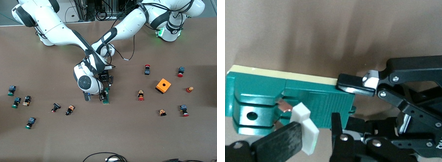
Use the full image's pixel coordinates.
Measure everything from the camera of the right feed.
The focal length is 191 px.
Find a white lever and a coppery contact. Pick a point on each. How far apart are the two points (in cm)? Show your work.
White lever: at (305, 127), depth ≈ 14.4 cm
Coppery contact: at (286, 107), depth ≈ 16.4 cm
Difference in the image plane ≈ 2.1 cm
Depth difference = 16.4 − 14.4 = 2.0 cm
Distance = √(difference in the image plane² + depth difference²) = √(2.1² + 2.0²) = 2.9 cm
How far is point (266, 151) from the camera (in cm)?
10.6
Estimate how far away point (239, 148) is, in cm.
10.6
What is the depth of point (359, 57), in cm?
19.7
